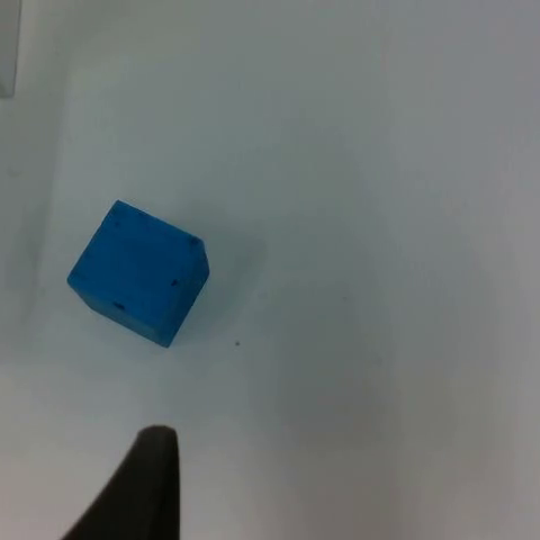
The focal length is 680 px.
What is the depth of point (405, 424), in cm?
34.1
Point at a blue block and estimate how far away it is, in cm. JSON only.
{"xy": [140, 272], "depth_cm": 32.6}
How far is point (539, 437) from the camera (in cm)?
33.4
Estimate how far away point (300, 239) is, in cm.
37.9
